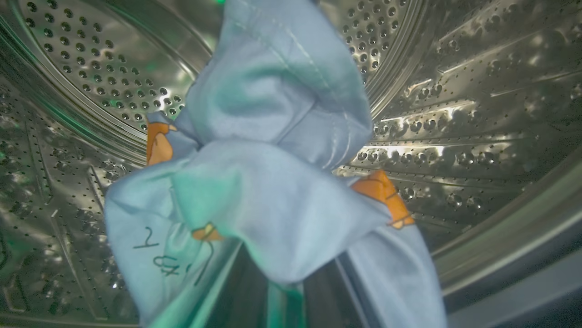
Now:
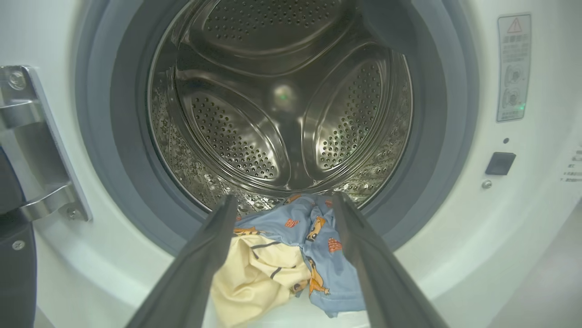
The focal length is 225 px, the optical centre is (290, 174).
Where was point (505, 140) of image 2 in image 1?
out of view
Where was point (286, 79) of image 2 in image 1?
out of view
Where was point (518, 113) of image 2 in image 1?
out of view
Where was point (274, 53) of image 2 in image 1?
out of view
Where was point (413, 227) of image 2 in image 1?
out of view
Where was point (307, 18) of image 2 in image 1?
out of view
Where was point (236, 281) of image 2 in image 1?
out of view
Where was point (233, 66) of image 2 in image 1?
out of view
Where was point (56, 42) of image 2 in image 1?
out of view
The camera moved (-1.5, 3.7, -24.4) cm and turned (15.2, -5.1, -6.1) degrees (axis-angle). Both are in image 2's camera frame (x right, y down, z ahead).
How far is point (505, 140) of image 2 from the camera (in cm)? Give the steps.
Match in image 1: out of view, so can't triangulate
Depth ≈ 19.2 cm
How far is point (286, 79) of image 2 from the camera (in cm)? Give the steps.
Match in image 1: out of view, so can't triangulate
Depth ≈ 49.7 cm
